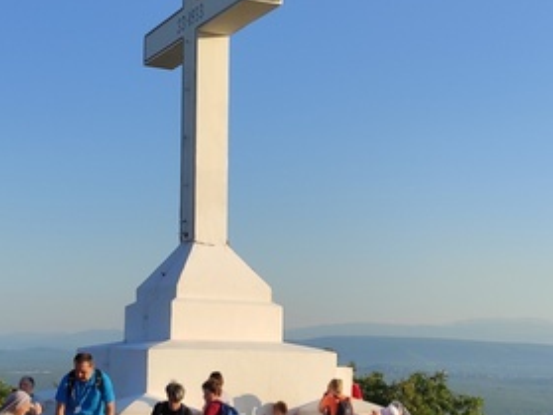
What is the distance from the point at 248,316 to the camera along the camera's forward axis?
9551 millimetres

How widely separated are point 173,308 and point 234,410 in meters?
1.26

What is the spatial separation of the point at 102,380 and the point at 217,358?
1511mm

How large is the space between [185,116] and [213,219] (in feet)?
4.06

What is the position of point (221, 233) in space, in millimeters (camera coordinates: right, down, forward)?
(-621, 290, 9938)

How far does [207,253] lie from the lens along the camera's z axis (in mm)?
9671

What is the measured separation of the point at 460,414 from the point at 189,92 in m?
27.1

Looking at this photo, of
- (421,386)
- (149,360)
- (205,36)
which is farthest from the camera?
(421,386)

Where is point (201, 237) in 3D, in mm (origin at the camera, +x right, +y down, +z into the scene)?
(-828, 329, 9788)

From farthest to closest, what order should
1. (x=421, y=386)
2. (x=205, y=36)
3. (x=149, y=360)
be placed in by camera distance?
(x=421, y=386) → (x=205, y=36) → (x=149, y=360)

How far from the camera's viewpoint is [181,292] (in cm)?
924

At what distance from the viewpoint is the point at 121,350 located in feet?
29.4

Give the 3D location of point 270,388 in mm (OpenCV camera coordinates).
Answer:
(-64, 1839, 9072)

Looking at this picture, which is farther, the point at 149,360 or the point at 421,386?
the point at 421,386

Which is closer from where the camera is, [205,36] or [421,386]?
[205,36]

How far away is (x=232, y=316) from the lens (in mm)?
9440

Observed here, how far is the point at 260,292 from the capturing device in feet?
32.1

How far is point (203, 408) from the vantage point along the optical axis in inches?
330

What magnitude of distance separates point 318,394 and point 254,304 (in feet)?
3.81

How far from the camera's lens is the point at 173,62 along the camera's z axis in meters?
10.9

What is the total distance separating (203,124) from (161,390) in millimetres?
3049

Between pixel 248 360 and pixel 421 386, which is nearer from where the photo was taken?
pixel 248 360

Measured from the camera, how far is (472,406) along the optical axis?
3502 centimetres
